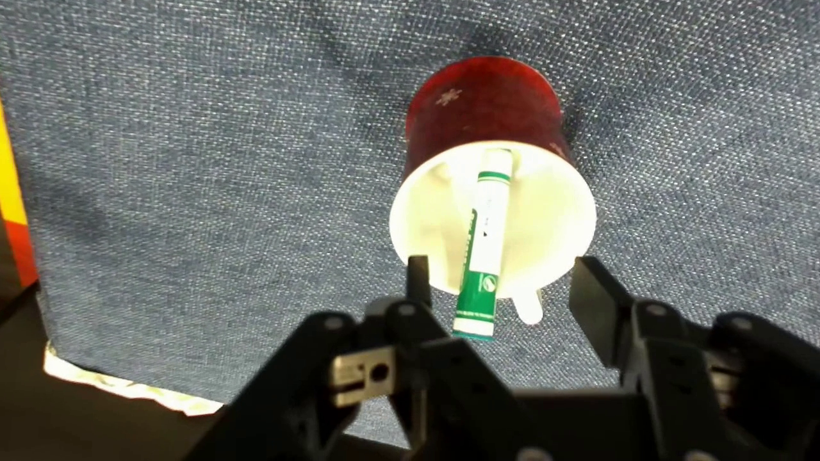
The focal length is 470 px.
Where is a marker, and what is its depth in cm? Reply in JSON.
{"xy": [474, 322], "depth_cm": 21.3}
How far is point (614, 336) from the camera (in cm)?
13.3
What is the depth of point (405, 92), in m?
0.264
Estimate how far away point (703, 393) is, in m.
0.086
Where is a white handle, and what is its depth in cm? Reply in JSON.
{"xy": [525, 299], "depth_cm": 24.0}
